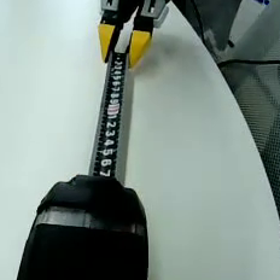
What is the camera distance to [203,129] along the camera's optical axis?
0.254m

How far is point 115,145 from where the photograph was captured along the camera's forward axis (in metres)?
0.218

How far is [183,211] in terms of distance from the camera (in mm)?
185

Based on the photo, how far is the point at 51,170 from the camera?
7.53 inches

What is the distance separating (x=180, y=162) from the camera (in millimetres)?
218

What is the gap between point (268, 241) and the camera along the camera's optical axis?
0.177 metres

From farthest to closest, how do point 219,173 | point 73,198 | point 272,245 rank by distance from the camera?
point 219,173 > point 272,245 > point 73,198

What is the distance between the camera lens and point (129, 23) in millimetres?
444

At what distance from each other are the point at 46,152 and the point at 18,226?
69 mm

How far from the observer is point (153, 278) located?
0.482 ft

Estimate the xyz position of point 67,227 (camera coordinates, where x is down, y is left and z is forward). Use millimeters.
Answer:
(31, 25, 84)

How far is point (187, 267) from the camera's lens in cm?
15.5

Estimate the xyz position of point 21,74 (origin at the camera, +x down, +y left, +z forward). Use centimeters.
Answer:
(-8.4, 14.1, 28.2)

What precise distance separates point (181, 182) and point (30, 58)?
9.95 inches

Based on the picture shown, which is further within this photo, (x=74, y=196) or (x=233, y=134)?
(x=233, y=134)

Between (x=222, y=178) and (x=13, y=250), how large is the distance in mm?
175

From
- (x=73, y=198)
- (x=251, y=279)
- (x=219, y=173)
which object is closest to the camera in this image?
(x=73, y=198)

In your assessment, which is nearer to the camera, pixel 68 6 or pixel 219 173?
pixel 219 173

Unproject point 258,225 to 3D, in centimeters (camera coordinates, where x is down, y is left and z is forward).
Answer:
(6.5, -10.0, 18.7)

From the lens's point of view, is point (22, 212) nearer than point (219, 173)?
Yes

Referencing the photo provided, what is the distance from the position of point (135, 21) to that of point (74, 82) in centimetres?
11.8

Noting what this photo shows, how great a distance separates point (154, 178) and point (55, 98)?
0.134 meters

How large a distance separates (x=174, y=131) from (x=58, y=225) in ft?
0.574
